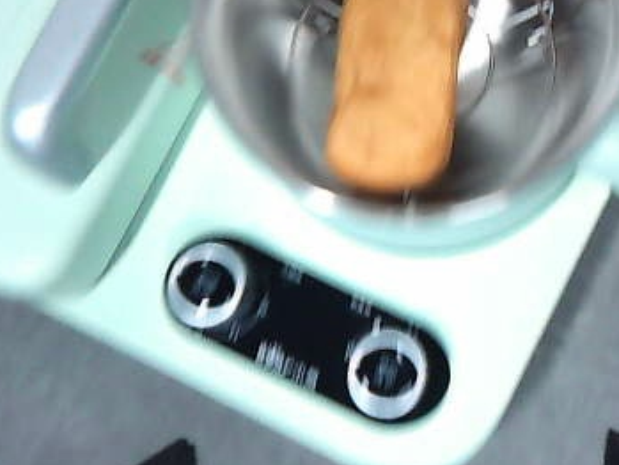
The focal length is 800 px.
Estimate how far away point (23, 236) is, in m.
0.328
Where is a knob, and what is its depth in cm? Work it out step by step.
Location: (387, 371)
Edges: (386, 329), (386, 419)
Size in pixels = 419 - 329 = 90 px
Actual size ≈ 3.7 cm
Depth = focal length × actual size / size in pixels = 800 × 3.7 / 90 = 32.9 cm
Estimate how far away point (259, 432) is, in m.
0.400
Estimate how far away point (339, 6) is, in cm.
31.0
